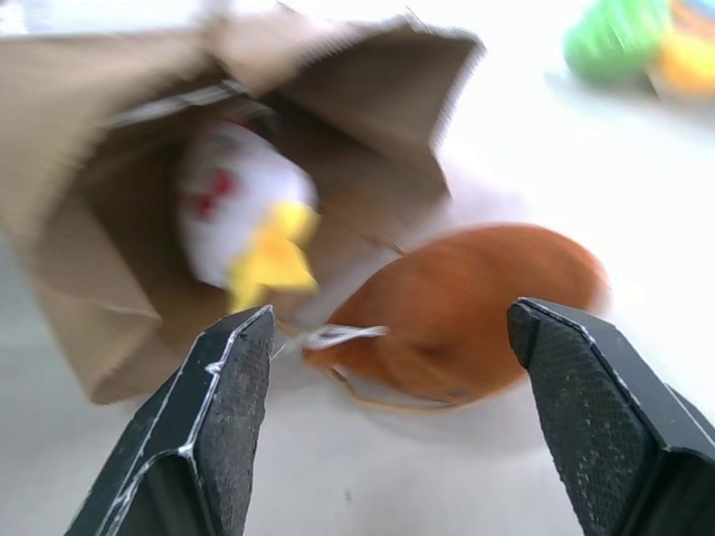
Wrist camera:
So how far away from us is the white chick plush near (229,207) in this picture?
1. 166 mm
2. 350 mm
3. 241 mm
1

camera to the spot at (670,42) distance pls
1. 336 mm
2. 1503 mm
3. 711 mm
1

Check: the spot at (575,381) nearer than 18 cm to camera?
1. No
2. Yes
2

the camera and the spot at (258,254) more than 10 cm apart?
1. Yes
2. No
1

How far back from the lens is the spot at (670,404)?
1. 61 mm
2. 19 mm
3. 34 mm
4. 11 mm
1

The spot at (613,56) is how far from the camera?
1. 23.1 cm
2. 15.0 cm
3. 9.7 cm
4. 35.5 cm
4

